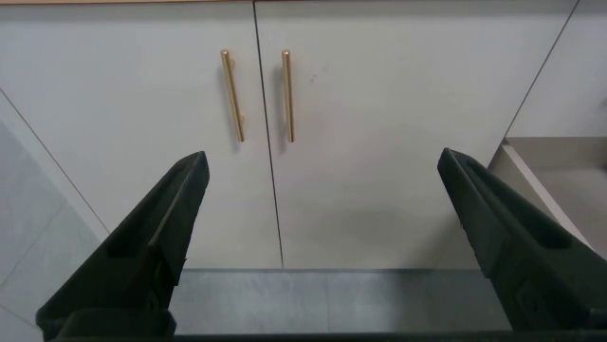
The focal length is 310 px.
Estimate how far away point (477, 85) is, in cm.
45.9
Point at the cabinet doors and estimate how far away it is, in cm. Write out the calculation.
Location: (256, 142)
Edges: (39, 139), (266, 134)
Apparent size = √((266 - 39)² + (139 - 134)²) = 227 px
Actual size ≈ 37.7 cm
Depth = focal length × actual size / apparent size = 310 × 37.7 / 227 = 51.5 cm
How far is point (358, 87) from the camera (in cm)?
45.7
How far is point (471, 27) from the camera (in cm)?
39.7
